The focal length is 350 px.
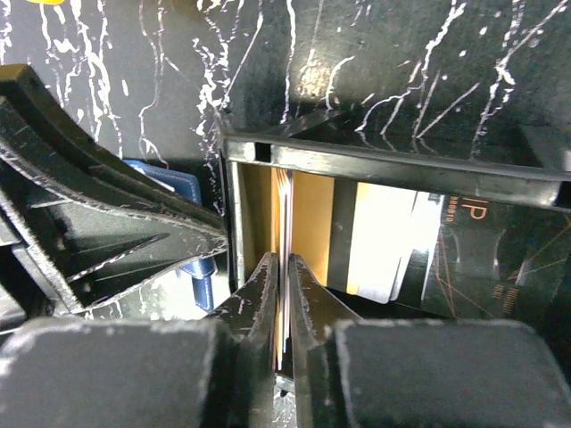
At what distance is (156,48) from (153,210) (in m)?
0.118

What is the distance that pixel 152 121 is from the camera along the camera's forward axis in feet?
0.795

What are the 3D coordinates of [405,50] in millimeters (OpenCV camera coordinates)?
(53, -77, 159)

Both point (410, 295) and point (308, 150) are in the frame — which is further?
point (410, 295)

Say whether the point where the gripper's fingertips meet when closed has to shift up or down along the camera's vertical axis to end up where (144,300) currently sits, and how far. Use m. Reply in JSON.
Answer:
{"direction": "down", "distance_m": 0.059}

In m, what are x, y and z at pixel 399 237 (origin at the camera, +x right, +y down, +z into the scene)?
(0.058, 0.010, 0.183)

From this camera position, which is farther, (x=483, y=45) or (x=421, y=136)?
(x=421, y=136)

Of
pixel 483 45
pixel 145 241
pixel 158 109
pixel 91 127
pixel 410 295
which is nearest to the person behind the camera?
pixel 483 45

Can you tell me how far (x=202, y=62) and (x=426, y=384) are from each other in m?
0.216

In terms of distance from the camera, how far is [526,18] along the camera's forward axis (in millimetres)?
136

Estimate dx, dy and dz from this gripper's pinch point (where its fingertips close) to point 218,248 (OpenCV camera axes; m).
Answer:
(-0.038, -0.002, 0.045)

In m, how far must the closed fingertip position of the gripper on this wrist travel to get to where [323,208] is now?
0.048

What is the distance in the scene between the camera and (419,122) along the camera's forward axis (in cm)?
16.8

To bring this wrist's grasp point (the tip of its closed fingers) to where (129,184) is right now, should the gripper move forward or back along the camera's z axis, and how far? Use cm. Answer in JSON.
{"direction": "forward", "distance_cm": 2.2}

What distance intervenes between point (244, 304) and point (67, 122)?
12.9cm

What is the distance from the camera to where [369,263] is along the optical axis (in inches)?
7.68

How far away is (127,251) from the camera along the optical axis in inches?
6.54

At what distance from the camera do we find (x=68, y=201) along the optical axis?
13.6 cm

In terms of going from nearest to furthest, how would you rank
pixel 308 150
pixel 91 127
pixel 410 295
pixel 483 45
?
pixel 308 150
pixel 483 45
pixel 410 295
pixel 91 127

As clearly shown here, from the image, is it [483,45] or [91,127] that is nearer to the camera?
[483,45]

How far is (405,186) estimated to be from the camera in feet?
0.327

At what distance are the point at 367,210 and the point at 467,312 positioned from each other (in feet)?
0.243

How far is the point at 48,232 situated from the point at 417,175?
0.476 ft

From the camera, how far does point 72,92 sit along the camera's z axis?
26.6 centimetres

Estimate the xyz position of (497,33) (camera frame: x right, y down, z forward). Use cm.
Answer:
(8.6, -7.6, 14.2)

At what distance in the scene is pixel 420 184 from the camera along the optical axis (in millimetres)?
96

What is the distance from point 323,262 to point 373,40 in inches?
4.63
